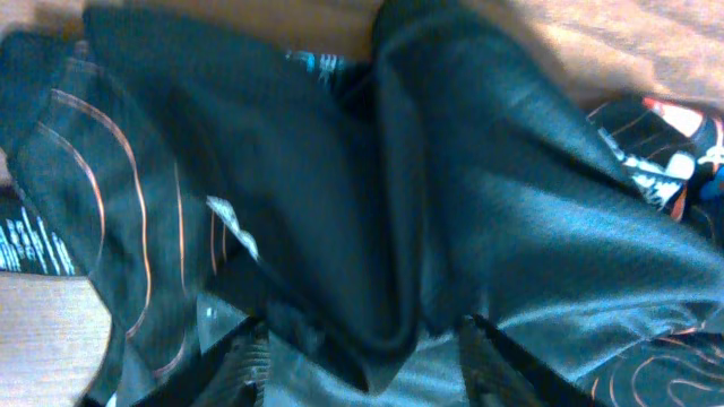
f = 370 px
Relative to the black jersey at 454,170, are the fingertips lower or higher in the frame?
In the frame, the fingertips appear lower than the black jersey at 454,170.

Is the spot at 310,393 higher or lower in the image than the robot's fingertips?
In the image, the spot at 310,393 appears lower than the robot's fingertips.

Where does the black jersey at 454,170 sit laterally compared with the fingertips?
For the black jersey at 454,170: 31 mm right.

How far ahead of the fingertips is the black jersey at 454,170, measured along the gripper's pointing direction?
46 mm.

